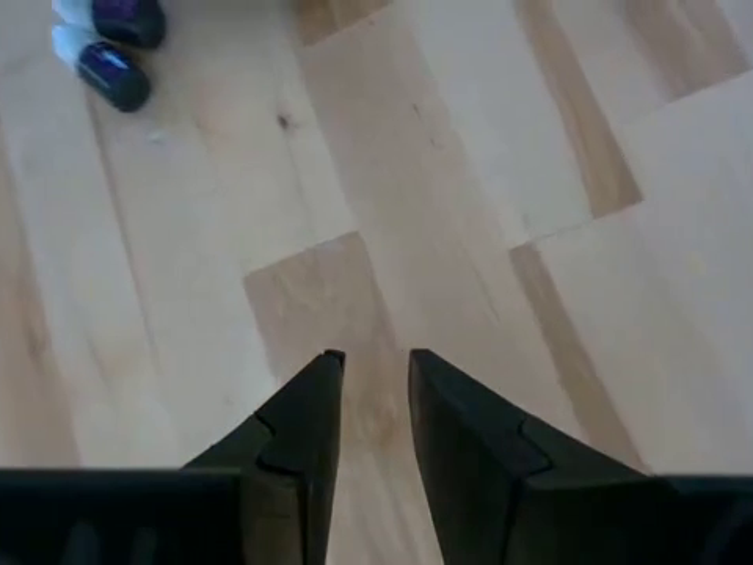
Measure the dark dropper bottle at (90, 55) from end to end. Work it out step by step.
True size ≈ 4.9 cm
Edge pixels: (56, 27), (145, 102)
Apparent size = √((145 − 56)² + (102 − 27)²) = 116 px
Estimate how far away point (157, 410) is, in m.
0.192
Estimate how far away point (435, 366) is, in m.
0.095
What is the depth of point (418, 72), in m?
0.180
